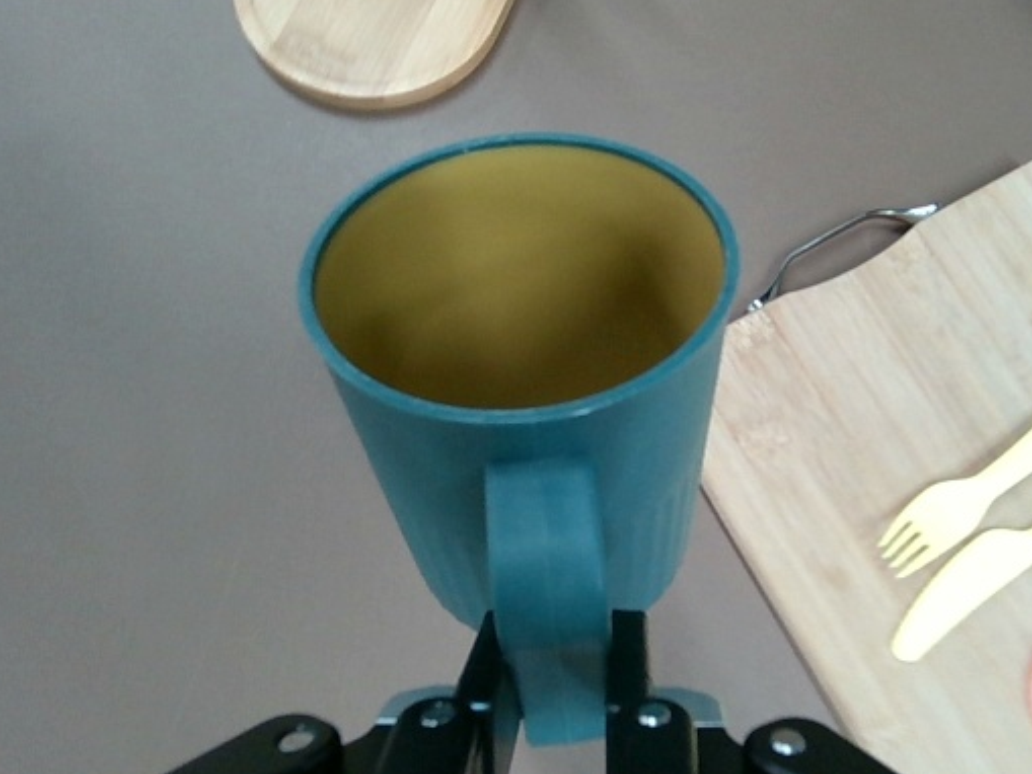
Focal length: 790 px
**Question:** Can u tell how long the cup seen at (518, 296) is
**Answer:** Around 11.6 cm.

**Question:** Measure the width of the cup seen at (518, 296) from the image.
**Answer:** Around 7.5 cm.

